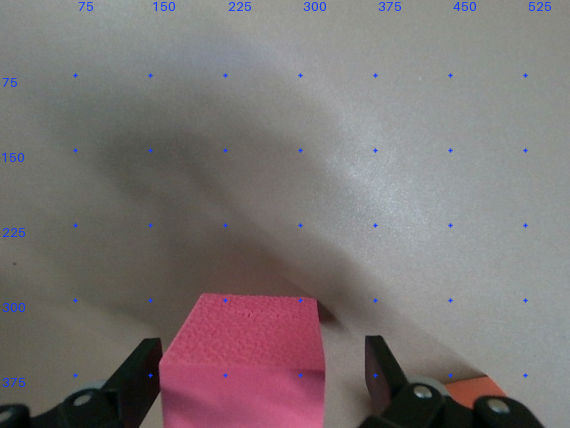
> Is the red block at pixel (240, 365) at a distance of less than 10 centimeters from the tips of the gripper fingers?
Yep
